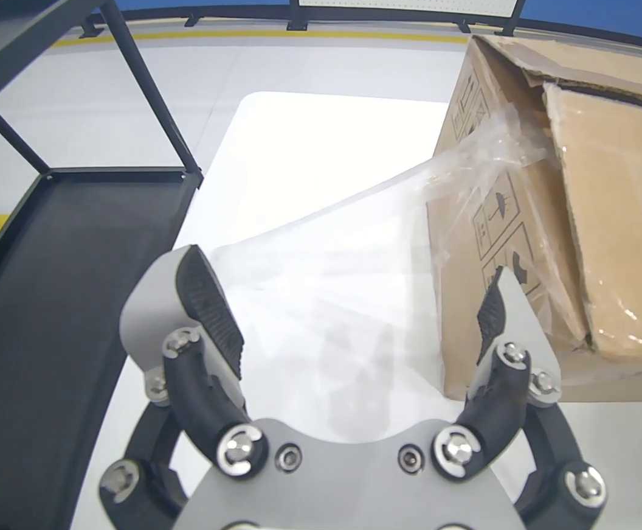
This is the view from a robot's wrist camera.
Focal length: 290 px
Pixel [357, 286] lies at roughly 28.3cm from the camera.
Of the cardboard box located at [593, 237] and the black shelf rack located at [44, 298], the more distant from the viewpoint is the black shelf rack.
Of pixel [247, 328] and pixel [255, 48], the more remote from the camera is pixel [255, 48].
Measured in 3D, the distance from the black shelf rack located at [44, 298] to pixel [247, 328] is 50.7cm.
